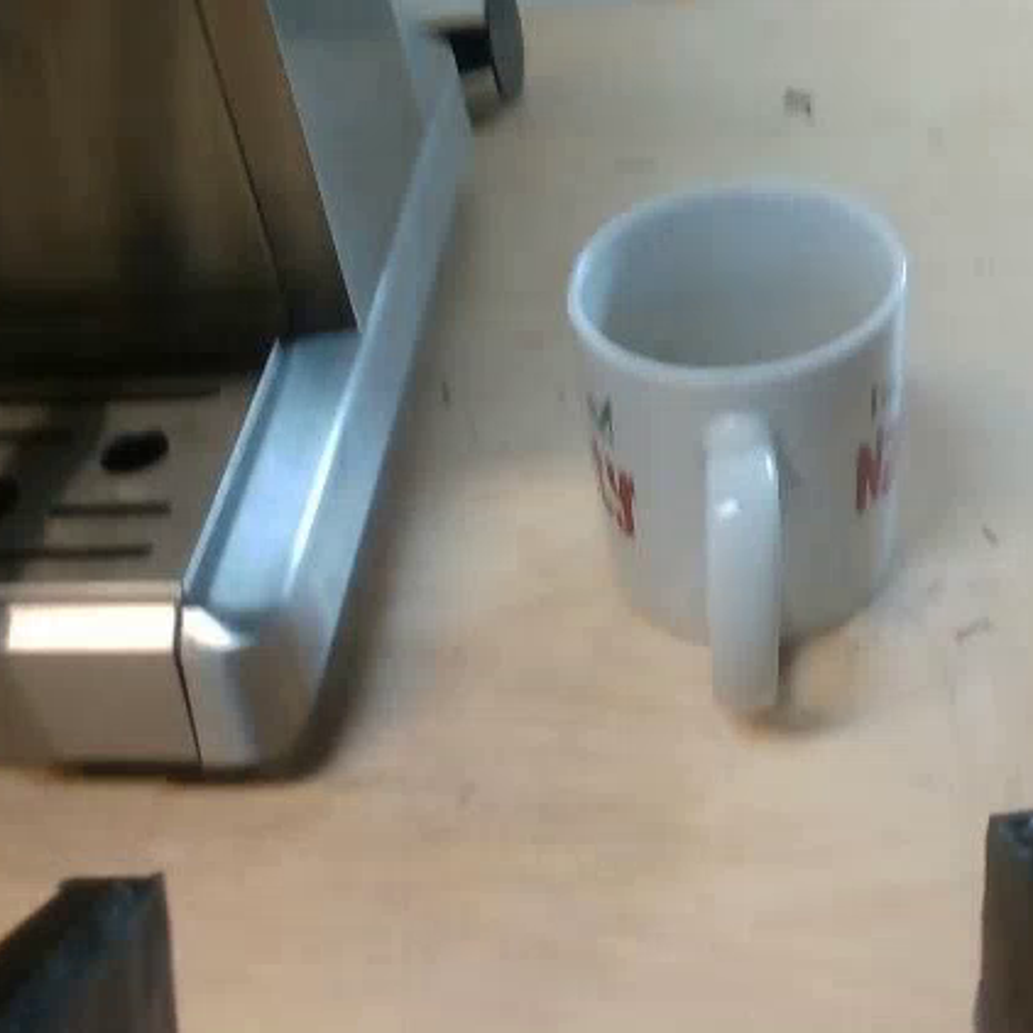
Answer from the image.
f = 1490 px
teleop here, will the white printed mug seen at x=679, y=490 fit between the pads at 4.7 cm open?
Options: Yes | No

No

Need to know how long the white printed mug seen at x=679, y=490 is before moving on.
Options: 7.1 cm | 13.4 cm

13.4 cm

